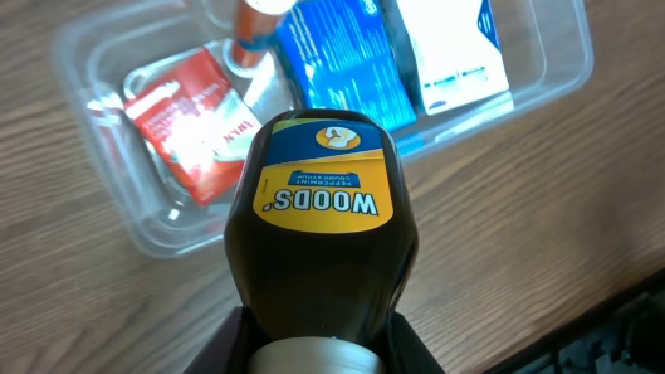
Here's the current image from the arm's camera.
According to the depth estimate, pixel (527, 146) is 40 cm from the camera.
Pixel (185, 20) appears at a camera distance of 30 cm.
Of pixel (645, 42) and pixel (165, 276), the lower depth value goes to pixel (165, 276).
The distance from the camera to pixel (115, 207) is 30 cm.
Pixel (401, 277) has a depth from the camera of 9 cm.
